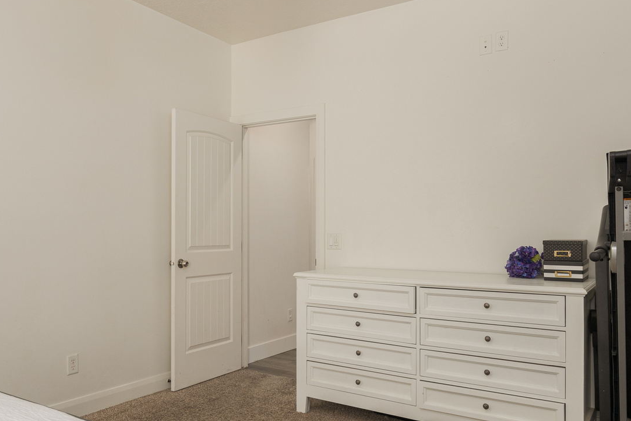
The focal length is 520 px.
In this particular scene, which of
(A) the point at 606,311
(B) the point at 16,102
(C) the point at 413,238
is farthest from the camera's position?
(C) the point at 413,238

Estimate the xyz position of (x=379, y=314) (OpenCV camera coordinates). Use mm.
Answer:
(363, 606, 3006)

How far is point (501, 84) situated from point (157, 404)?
2.97 m

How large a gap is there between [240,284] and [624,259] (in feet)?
9.30

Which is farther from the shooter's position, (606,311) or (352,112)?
(352,112)

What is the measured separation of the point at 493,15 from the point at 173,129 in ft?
7.31

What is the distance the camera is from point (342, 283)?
3.16 meters

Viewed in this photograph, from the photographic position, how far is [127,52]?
11.7 feet

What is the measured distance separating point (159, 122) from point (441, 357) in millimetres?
2482

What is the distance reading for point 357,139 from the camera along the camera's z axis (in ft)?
12.5

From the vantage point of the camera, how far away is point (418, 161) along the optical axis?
11.7ft

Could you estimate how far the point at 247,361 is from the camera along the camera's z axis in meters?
4.36

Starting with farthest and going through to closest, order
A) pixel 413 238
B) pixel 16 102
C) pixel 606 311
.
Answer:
pixel 413 238, pixel 16 102, pixel 606 311

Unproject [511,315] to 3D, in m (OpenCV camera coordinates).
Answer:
(0.97, 0.53, 2.62)

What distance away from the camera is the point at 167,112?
151 inches

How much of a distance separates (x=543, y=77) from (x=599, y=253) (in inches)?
52.6

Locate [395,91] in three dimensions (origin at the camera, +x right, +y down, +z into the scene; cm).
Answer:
(55, -80, 368)

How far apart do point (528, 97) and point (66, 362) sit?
10.5ft

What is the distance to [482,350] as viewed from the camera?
269cm

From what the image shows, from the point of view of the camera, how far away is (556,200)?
3098 mm

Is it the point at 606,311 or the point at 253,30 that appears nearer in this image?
the point at 606,311

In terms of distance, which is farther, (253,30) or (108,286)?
(253,30)

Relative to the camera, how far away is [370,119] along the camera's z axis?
3765 mm
